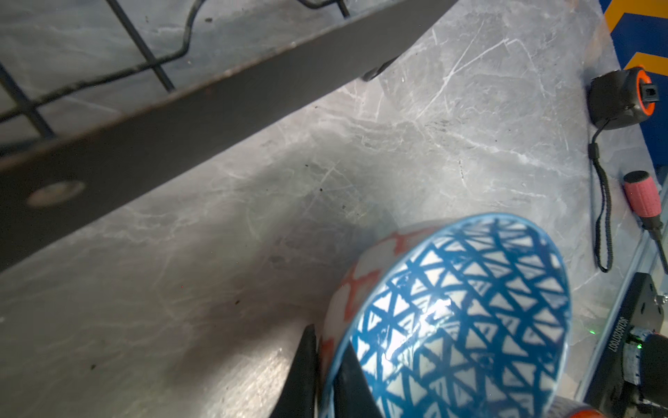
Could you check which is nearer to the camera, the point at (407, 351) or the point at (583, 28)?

Pretty sure it's the point at (407, 351).

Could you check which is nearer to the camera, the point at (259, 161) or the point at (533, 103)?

Pretty sure it's the point at (259, 161).

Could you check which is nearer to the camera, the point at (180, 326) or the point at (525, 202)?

Pretty sure it's the point at (180, 326).

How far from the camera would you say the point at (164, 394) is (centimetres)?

Estimated at 9.9 cm.

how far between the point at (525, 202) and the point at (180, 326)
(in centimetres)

Around 26.9 cm.

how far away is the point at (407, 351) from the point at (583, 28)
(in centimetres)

Around 39.7 cm, point to point.

